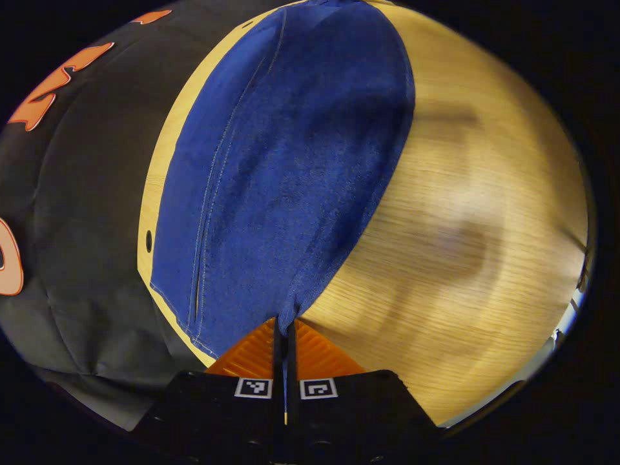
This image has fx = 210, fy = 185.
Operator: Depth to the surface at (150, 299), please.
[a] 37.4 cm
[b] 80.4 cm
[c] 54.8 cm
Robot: [c] 54.8 cm
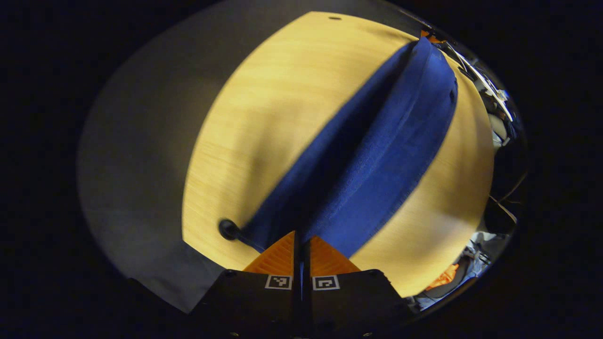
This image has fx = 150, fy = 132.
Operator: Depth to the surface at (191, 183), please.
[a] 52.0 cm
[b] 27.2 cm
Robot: [b] 27.2 cm
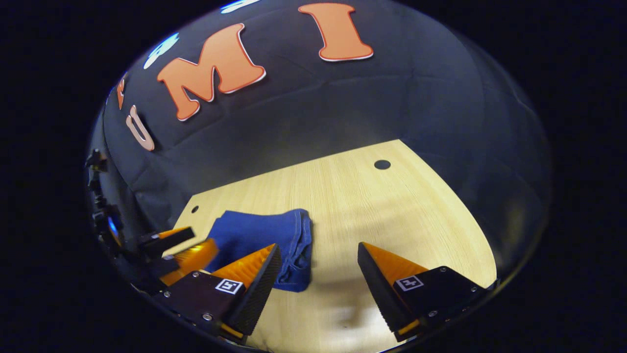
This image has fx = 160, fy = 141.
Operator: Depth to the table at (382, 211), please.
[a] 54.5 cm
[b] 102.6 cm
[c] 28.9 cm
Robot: [c] 28.9 cm
